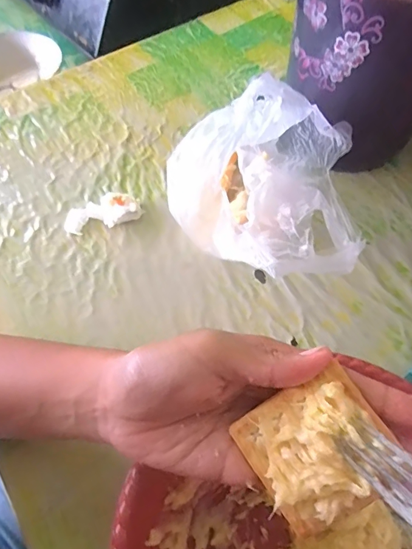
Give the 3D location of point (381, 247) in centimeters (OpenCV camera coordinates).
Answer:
(16.5, -2.5, 39.6)

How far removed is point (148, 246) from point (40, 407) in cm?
19.5

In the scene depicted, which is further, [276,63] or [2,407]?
[276,63]

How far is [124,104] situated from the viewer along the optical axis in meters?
0.504

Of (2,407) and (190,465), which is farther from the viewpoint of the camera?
(2,407)

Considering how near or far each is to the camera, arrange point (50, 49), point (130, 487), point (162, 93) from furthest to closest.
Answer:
point (50, 49)
point (162, 93)
point (130, 487)

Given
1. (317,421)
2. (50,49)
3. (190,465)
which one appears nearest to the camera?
(317,421)

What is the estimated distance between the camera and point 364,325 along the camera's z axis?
358 millimetres

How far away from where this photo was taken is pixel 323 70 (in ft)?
1.177

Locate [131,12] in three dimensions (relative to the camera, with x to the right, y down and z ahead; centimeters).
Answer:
(-10.3, -36.4, 58.7)

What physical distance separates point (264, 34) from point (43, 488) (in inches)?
23.28

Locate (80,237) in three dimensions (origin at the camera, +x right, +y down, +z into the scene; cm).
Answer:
(-12.0, -3.6, 40.4)

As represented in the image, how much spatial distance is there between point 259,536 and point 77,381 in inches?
6.36

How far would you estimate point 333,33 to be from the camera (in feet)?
1.090

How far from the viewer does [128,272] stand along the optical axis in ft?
1.269

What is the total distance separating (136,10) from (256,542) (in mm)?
642

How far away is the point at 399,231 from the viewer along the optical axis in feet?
1.334

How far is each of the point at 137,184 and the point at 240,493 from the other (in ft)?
0.987

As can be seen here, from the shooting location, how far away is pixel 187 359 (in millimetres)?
197

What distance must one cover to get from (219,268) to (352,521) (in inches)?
8.47

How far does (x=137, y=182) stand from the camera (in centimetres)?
44.0

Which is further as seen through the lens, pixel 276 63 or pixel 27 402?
pixel 276 63

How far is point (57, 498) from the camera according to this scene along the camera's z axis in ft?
0.954
